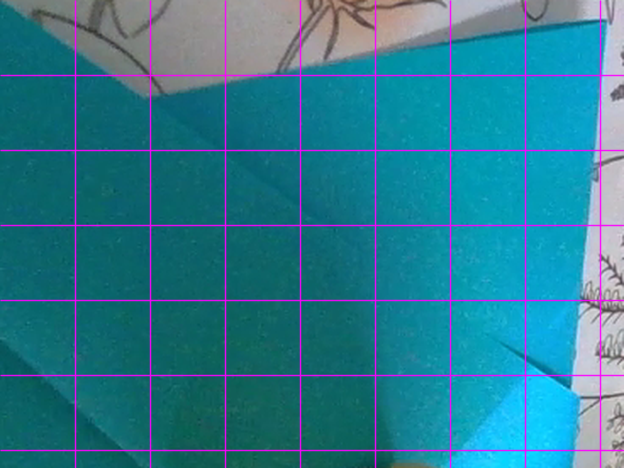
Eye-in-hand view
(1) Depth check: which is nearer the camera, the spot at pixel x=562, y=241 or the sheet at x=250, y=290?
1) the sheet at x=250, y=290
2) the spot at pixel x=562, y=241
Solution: 1) the sheet at x=250, y=290
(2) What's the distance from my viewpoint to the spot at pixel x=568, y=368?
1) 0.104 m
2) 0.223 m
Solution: 1) 0.104 m
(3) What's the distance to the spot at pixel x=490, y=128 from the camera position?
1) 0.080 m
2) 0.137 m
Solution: 1) 0.080 m
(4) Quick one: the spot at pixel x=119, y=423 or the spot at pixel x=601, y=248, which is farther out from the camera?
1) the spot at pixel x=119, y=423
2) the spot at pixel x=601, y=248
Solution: 2) the spot at pixel x=601, y=248
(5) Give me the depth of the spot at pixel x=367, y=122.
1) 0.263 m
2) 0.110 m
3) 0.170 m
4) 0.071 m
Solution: 4) 0.071 m
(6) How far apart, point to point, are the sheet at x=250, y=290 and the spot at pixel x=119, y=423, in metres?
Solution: 0.018 m
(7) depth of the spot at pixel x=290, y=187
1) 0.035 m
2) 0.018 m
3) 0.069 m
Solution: 3) 0.069 m
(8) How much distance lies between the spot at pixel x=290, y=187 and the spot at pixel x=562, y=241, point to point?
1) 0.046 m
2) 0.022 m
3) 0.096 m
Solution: 1) 0.046 m
